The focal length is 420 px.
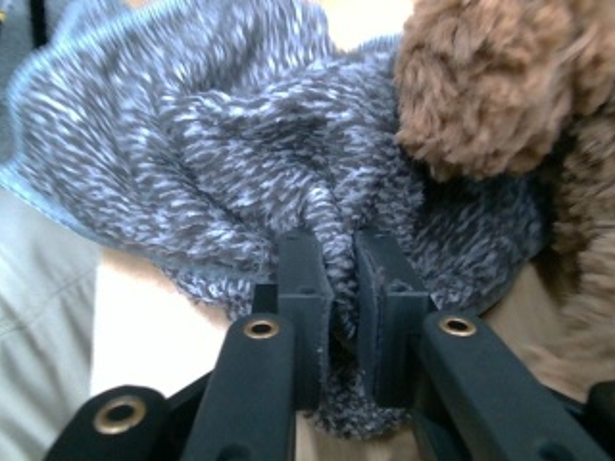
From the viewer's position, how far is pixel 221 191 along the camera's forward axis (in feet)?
0.38

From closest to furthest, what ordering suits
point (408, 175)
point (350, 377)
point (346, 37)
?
1. point (350, 377)
2. point (408, 175)
3. point (346, 37)

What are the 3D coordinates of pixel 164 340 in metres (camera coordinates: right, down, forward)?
(-0.040, 0.031, 0.115)

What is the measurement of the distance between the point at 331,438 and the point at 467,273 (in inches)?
2.29

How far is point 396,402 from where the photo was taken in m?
0.08

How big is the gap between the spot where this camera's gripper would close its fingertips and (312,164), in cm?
2.7

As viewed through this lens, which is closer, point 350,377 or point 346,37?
point 350,377

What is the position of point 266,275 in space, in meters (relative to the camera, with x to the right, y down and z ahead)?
(-0.010, 0.011, 0.103)

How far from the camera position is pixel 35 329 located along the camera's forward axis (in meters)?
0.18

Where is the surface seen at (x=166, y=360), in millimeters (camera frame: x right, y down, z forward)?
(-39, 35, 113)

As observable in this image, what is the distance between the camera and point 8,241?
206 millimetres

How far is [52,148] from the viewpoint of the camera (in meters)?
0.12

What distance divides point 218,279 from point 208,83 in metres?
0.07

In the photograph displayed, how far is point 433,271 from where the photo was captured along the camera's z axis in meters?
0.12

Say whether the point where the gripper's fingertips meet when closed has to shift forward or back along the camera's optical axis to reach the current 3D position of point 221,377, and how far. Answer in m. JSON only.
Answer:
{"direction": "back", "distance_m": 0.055}

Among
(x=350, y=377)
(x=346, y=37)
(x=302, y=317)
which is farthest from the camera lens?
(x=346, y=37)

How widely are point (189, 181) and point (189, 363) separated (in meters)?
0.05

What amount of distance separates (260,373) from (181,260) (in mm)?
54

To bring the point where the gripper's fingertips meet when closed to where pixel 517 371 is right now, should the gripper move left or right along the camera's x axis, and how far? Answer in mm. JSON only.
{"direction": "right", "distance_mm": 23}

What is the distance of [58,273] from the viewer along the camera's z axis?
7.89 inches

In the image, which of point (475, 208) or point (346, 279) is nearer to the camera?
point (346, 279)

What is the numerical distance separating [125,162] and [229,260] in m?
0.05

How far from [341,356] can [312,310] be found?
0.03m

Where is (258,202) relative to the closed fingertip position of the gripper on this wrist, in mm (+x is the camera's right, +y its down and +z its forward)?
(-19, -14, 0)

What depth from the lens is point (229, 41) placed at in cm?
14.2

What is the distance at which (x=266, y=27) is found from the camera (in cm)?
14.9
